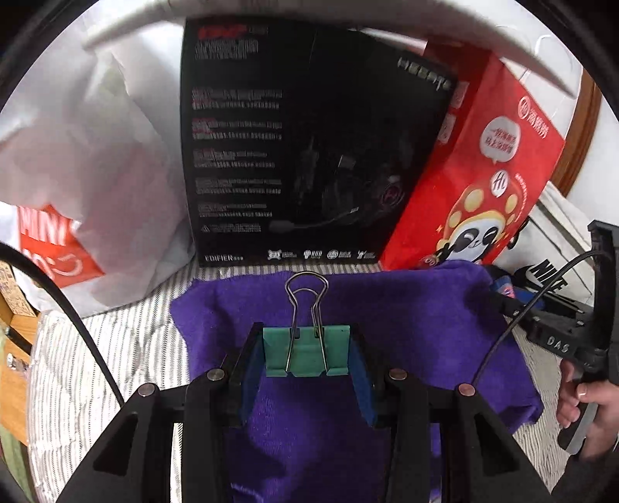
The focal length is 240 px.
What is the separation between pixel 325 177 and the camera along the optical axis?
0.183 m

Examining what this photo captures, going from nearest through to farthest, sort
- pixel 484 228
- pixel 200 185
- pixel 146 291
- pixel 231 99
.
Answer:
1. pixel 231 99
2. pixel 200 185
3. pixel 146 291
4. pixel 484 228

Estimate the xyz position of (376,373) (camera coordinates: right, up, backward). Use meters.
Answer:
(0.024, -0.036, -0.073)

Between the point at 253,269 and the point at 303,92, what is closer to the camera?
the point at 303,92

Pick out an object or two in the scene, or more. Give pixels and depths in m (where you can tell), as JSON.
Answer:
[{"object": "white Miniso bag", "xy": [85, 201]}, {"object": "purple cloth", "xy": [418, 321], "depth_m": 0.231}, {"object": "green binder clip", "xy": [306, 350], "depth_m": 0.109}, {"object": "red panda bag", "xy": [484, 194], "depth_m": 0.196}, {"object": "bed cover", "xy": [103, 347]}, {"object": "black headset box", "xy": [302, 155], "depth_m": 0.164}]

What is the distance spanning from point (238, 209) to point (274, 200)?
32 millimetres

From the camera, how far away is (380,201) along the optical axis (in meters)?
0.211

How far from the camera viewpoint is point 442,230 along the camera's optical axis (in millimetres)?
227

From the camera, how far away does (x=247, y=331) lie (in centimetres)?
19.0

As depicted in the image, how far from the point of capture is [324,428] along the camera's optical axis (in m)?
0.153

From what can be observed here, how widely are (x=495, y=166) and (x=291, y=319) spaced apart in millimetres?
263

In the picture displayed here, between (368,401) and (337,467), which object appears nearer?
(368,401)

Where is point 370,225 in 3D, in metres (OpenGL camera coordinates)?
(0.066, 0.043, -0.233)

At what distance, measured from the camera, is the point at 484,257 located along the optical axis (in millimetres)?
294

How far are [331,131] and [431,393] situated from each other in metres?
0.169

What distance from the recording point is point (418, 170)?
18.9 cm

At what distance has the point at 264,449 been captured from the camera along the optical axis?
0.444 ft

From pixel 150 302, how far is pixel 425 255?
304 mm
